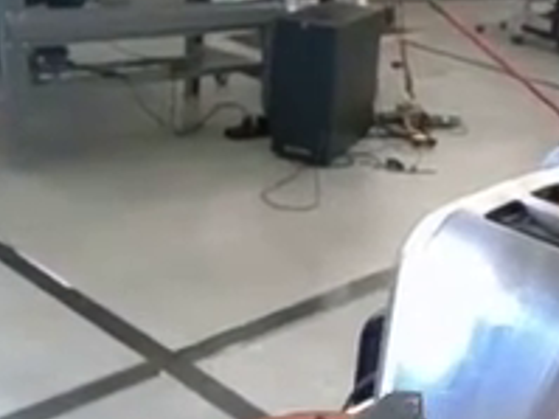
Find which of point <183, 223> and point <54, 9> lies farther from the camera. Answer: point <54, 9>
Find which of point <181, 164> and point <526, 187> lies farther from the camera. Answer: point <181, 164>
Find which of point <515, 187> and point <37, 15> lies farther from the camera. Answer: point <37, 15>
